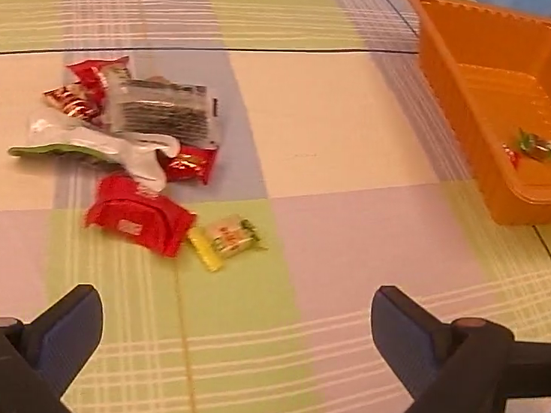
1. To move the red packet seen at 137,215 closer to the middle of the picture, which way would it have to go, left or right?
right
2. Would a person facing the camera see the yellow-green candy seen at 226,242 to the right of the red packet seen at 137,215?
no
